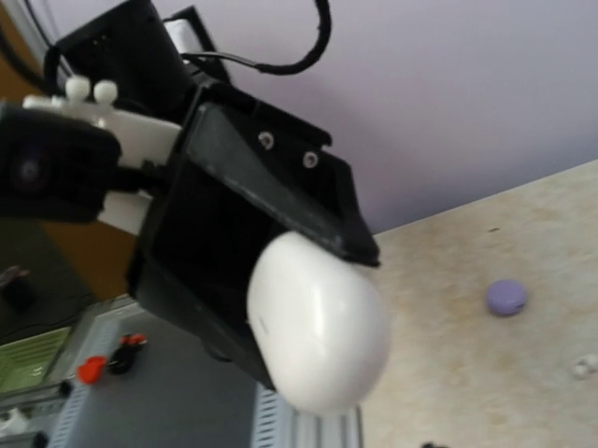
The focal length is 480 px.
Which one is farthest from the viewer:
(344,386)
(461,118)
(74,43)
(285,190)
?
(461,118)

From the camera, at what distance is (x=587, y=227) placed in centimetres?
57.9

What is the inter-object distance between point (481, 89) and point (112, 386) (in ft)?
2.459

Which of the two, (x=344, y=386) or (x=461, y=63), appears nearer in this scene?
(x=344, y=386)

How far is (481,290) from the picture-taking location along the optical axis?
0.577 meters

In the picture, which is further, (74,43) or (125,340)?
(125,340)

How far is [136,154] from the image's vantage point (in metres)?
0.188

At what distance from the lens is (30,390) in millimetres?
776

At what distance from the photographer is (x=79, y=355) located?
0.849m

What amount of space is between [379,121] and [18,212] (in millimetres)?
643

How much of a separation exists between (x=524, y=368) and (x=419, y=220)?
0.339m

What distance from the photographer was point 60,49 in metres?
0.238

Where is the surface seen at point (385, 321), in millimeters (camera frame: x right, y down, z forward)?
(23, 24, 116)

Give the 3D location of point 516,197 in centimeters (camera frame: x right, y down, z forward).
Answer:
(34.3, -4.2, 69.7)

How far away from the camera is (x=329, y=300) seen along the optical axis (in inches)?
4.52

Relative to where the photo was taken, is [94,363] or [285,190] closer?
[285,190]

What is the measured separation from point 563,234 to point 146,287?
58.6 cm

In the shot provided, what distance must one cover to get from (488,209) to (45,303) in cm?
277.2

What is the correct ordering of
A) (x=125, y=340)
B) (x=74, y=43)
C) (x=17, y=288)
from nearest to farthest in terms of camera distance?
1. (x=74, y=43)
2. (x=125, y=340)
3. (x=17, y=288)

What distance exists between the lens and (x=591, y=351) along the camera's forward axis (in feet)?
1.434

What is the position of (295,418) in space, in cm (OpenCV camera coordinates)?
(0.1, 22.7, 53.5)

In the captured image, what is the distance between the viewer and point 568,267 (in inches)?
21.28

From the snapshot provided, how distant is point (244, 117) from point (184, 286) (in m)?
0.065
